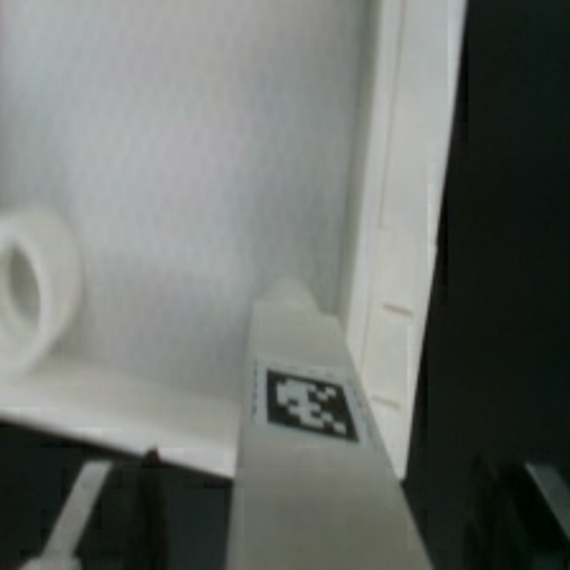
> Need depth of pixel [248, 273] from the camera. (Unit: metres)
It's about 0.168 m away.
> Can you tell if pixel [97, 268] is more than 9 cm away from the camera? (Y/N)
Y.
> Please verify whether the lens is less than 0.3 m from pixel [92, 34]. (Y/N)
Y.
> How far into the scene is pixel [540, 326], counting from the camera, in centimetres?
Depth: 17.7 cm.
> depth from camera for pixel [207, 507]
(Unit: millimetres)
I'd say 182 mm.
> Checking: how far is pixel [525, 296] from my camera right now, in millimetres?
Close to 176 mm.
